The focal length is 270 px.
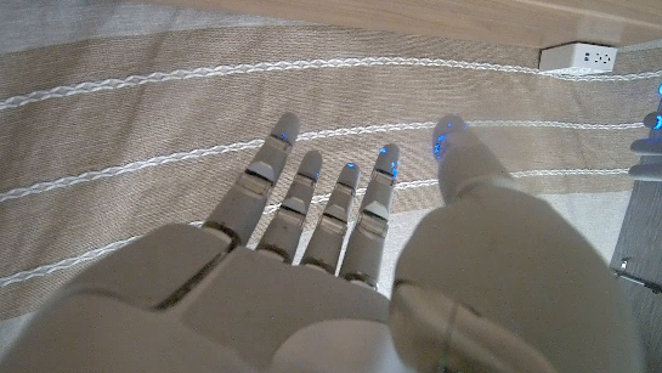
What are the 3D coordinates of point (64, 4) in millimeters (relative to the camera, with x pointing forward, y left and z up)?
(368, 341, 215)

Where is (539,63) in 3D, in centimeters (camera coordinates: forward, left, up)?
(61.1, -46.8, 25.3)

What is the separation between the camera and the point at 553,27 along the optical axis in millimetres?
468

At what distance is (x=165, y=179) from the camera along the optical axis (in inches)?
17.13

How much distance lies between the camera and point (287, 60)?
0.451m

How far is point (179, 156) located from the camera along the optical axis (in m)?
0.434

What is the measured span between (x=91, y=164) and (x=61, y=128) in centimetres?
5.4

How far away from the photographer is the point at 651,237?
132.3 centimetres

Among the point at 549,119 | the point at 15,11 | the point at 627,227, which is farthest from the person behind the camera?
the point at 627,227

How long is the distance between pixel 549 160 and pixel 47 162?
0.958m

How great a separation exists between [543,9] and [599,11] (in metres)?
0.095

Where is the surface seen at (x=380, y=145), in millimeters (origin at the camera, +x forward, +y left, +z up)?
(515, -95, 71)

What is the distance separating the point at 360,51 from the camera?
1.577ft

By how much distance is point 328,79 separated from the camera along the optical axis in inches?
18.65

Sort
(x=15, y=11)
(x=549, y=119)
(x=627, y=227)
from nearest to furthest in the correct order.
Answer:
(x=15, y=11) → (x=549, y=119) → (x=627, y=227)

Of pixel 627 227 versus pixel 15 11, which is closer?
pixel 15 11

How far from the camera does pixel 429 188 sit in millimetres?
560

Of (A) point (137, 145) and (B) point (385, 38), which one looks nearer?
(A) point (137, 145)

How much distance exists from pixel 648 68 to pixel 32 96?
1.208 m

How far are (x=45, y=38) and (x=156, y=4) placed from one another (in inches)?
5.61

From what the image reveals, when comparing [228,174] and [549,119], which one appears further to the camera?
[549,119]

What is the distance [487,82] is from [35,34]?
2.406 ft

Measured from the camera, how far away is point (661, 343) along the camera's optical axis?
1.295 meters
